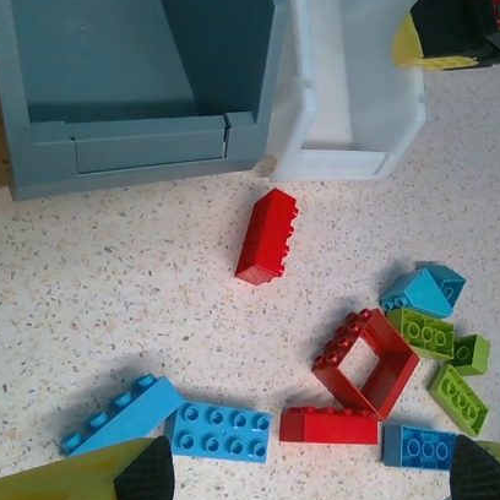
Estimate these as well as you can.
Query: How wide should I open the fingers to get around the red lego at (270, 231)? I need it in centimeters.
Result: Approximately 2.9 centimeters.
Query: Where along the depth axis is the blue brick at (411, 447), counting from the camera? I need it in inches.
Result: Its depth is about 14.9 inches.
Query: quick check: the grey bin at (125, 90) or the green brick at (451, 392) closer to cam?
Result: The grey bin, by the look of it.
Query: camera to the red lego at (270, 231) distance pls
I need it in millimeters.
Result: The depth is 333 millimeters.
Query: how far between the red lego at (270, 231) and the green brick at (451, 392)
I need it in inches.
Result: approx 8.9 inches
